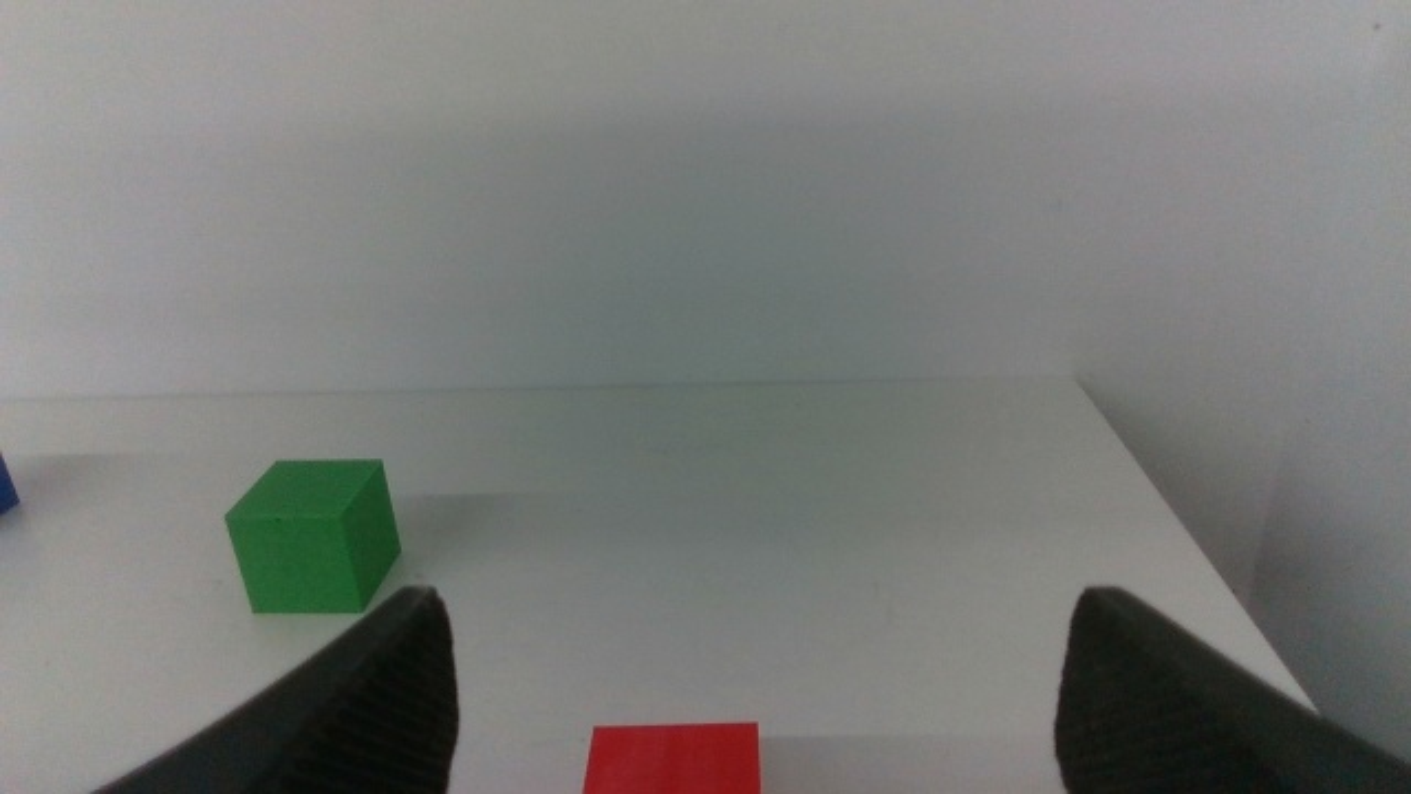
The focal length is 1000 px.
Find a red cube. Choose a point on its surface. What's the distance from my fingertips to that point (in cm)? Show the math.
Where the fingertips would meet: pixel (761, 660), depth ≈ 11.9 cm
Red cube: pixel (671, 757), depth ≈ 29.1 cm
Forward = object depth - fingertip depth = 29.1 - 11.9 = 17.2 cm
Right of the fingertips ≈ -1.7 cm
Down from the fingertips ≈ 7.4 cm
Distance = √(forward² + right² + down²) = √(17.2² + (-1.7)² + 7.4²) = 18.8 cm
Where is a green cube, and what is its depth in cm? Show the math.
Pixel: (314, 532)
Opposite edges: (233, 540), (398, 535)
Size in the image = √((398 - 233)² + (540 - 535)²) = 165 px
True size ≈ 7.1 cm
Depth = focal length · true size / size in the image = 1000 · 7.1 / 165 = 43.0 cm
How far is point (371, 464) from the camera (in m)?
0.46
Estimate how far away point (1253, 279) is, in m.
0.61
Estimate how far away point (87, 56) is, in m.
0.57
